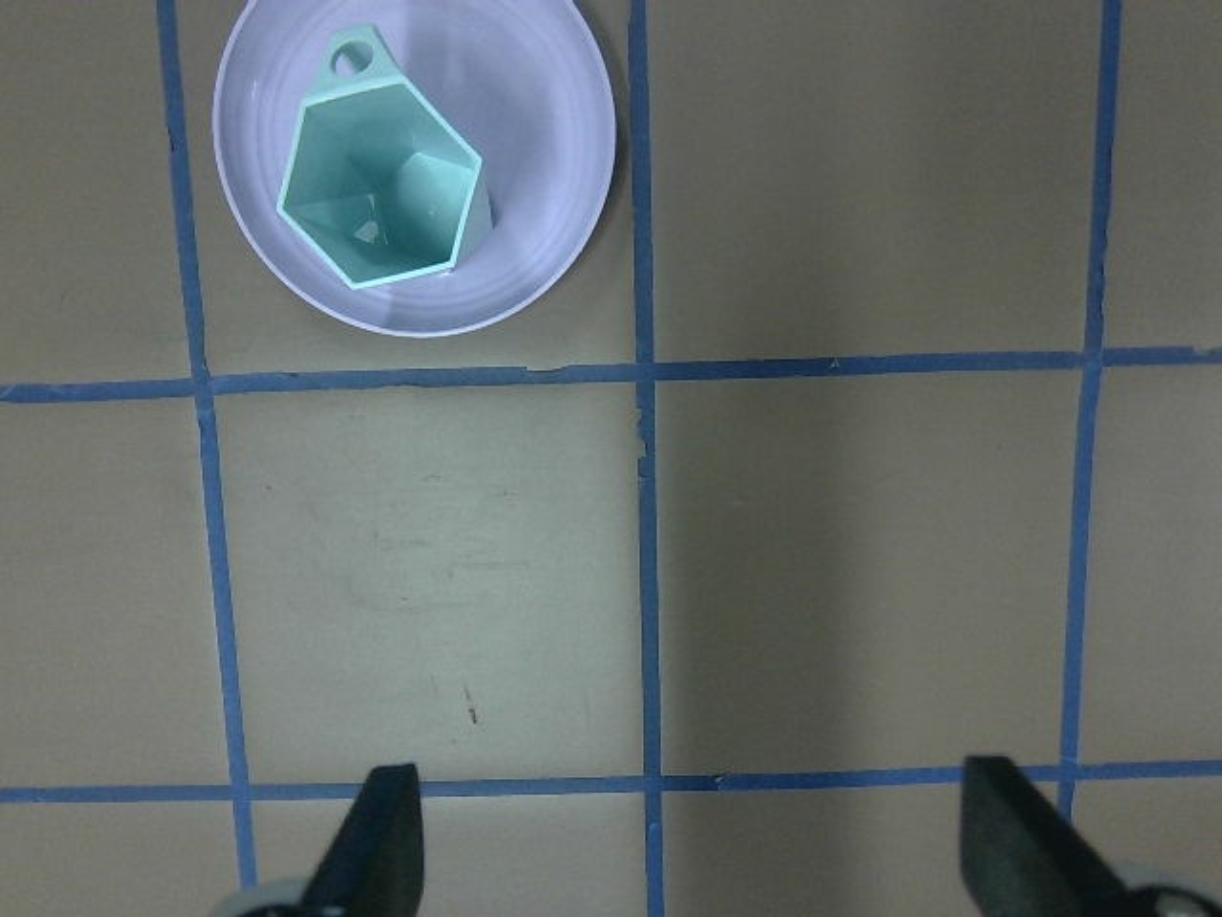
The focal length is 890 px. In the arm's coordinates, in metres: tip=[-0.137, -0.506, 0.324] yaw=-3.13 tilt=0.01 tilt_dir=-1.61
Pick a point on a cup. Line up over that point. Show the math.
Cup: at (377, 190)
Spot straight below the gripper: (643, 501)
Offset right in the image ~ -0.134 m
Offset up in the image ~ 0.170 m
Image right, in the arm's axes = (cos(yaw), sin(yaw)) = (cos(-3.13), sin(-3.13)) = (-1.000, -0.012)
Image up, in the arm's axes = (-sin(yaw), cos(yaw)) = (0.012, -1.000)
Move = offset right * image right + offset up * image up = -0.134 * (-1.000, -0.012) + 0.170 * (0.012, -1.000) = (0.136, -0.168) m
New position = tip + move = (-0.137, -0.506) + (0.136, -0.168) = (-0.001, -0.674) m
Length of the move = sqrt(0.136**2 + (-0.168)**2) = 0.216 m
Lined up to begin with (within 0.02 m)? 0.216 >= 0.02, so no
